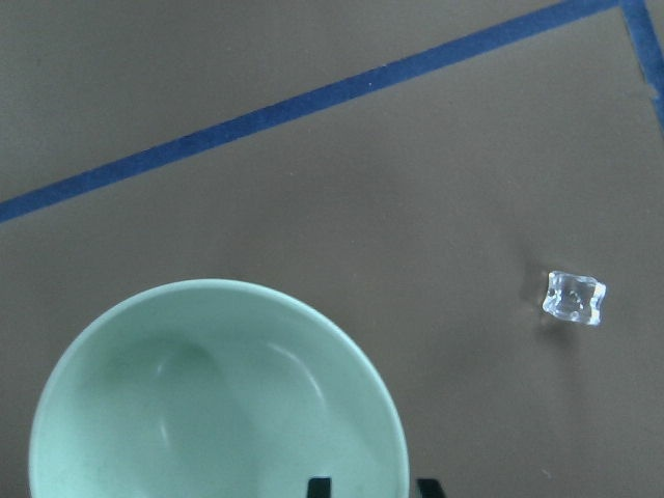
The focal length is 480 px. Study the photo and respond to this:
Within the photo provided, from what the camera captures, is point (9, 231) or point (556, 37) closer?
point (556, 37)

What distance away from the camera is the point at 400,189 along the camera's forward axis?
0.707 ft

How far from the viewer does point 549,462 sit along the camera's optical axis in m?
0.208

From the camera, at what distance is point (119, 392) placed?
0.207m

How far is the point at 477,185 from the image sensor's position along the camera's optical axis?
21.1 centimetres

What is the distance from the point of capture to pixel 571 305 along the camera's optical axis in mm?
202

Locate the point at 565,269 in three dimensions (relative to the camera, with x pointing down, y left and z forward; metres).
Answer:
(0.009, -0.100, 0.206)

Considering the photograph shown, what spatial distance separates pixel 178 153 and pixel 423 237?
12.2 centimetres

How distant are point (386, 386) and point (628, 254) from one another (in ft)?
0.388

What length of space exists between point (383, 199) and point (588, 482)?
15.2cm

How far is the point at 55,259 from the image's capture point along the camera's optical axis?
239 millimetres

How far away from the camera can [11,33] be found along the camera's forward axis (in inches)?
9.49

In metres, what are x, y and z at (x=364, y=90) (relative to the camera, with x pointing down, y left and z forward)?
(-0.071, -0.014, 0.217)

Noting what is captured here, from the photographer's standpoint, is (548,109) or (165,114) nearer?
(548,109)

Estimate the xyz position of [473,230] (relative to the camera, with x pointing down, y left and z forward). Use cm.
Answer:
(-0.7, -6.2, 21.1)

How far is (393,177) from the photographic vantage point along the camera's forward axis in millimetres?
216

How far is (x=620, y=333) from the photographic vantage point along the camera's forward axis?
0.668 feet

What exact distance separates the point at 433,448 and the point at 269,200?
0.135 metres

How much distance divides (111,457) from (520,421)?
0.178 metres

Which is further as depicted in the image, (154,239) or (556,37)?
(154,239)

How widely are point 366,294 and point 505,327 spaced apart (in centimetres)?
6.2
